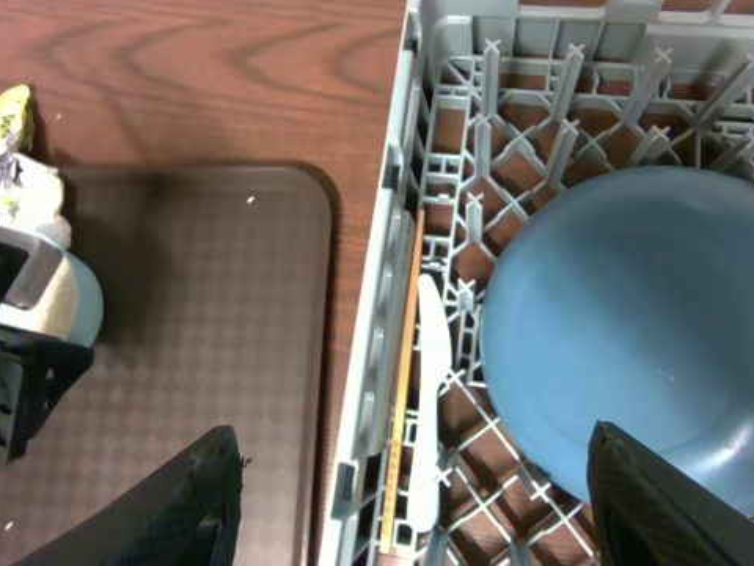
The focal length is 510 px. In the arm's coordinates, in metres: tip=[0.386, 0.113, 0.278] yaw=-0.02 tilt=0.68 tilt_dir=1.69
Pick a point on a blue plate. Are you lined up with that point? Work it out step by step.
Blue plate: at (676, 323)
Going straight down, the gripper lands at: (462, 424)
Gap right in the picture ≈ 0.104 m
Gap up in the picture ≈ 0.050 m
Picture right, in the arm's axes = (cos(yaw), sin(yaw)) = (cos(-0.02), sin(-0.02)) = (1.000, -0.020)
Picture up, in the arm's axes = (-sin(yaw), cos(yaw)) = (0.020, 1.000)
Move = gap right · picture right + gap up · picture up = 0.104 · (1.000, -0.020) + 0.050 · (0.020, 1.000) = (0.105, 0.048) m
Goal = tip + move = (0.386, 0.113) + (0.105, 0.048) = (0.491, 0.161) m
Distance to move = √(0.105² + 0.048²) = 0.115 m
Lined up (within 0.02 m)? 0.115 ≥ 0.02, so no
